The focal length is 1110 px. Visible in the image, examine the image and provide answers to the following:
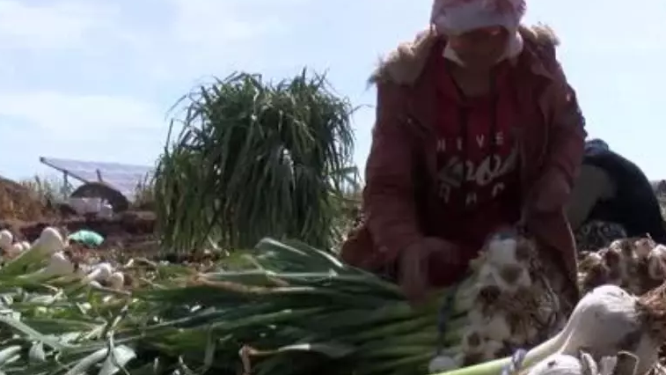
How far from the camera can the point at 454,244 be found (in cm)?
218

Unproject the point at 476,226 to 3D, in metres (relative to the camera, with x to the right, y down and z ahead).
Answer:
(0.30, 0.08, 2.34)

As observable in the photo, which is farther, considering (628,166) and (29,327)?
(628,166)

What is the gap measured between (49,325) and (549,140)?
3.60 ft

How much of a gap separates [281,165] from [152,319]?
9.81 feet

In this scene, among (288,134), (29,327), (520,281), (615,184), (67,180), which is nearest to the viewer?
(520,281)

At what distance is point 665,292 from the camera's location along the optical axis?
1498mm

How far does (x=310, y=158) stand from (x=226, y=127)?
1.38 ft

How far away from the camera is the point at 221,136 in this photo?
5279 mm

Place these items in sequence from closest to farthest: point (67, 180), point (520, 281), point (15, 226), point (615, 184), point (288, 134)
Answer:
point (520, 281)
point (615, 184)
point (288, 134)
point (15, 226)
point (67, 180)

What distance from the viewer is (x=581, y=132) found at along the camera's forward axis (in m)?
2.29

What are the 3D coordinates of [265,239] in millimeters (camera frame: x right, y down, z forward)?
(-143, 111, 2360)

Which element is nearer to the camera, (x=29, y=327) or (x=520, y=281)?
(x=520, y=281)

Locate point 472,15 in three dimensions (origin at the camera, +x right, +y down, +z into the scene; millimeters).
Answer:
(266, -329, 2119)

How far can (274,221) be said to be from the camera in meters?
5.11

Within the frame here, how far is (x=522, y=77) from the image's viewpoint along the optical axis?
2.27 metres

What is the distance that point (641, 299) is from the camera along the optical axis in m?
1.34

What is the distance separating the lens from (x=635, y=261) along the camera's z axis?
2143mm

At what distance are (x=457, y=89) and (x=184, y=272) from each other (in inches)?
34.9

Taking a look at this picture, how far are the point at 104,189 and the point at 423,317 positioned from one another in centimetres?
1340

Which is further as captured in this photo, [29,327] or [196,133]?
[196,133]

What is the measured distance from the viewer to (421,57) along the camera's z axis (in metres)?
2.28

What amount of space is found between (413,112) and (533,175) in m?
0.29
